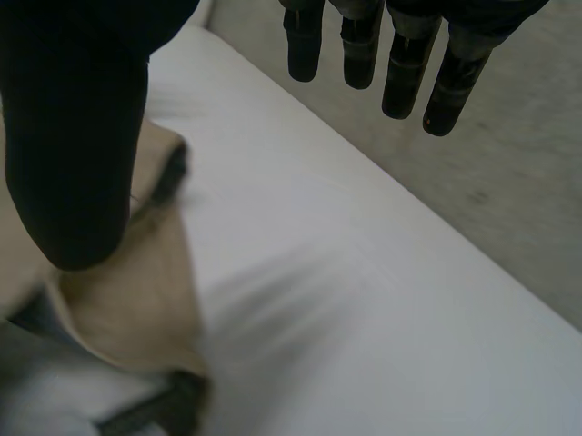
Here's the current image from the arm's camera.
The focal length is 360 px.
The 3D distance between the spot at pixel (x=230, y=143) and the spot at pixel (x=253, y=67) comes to 40.5 cm.
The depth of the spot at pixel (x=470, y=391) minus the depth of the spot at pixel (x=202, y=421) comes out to 12.2 cm.
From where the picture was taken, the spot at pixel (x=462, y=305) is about 45.5 cm away.
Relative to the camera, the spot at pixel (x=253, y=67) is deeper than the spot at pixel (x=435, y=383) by 50.0 cm.
